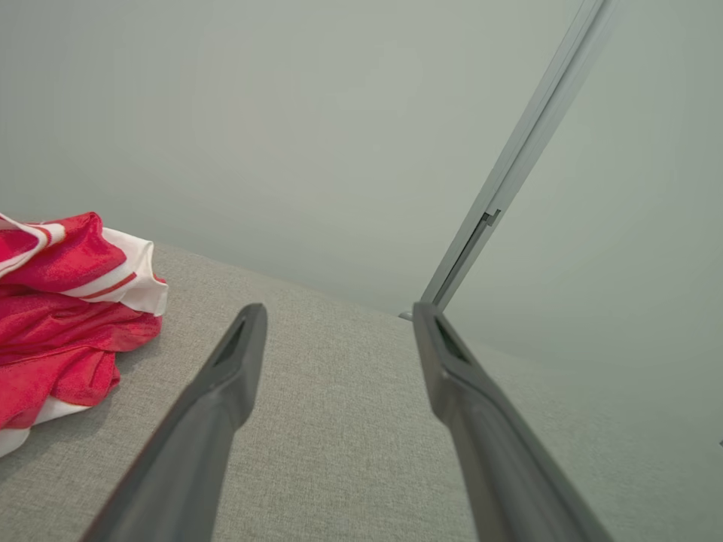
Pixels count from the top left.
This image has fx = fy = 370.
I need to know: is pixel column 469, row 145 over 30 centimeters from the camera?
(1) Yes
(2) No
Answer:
1
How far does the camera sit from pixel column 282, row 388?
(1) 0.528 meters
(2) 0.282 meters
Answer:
2
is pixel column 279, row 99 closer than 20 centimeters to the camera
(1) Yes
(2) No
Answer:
2
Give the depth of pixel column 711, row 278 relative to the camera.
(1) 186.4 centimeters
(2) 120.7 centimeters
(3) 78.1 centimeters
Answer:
3
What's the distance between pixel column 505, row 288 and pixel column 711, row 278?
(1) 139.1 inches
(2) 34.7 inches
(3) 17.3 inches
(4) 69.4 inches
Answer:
3
